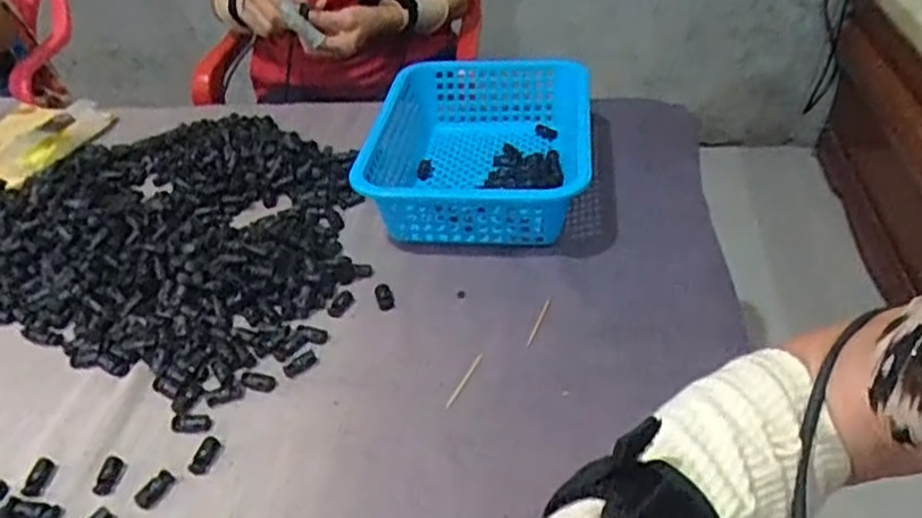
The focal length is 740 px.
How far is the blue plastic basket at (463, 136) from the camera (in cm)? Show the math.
Opposite edges: (350, 169), (593, 169)
Physical span ≈ 25.4 cm
Span in pixels = 593 − 350 = 243 px
Depth = focal length × physical span ÷ span in pixels = 740 × 25.4 ÷ 243 = 77.3 cm
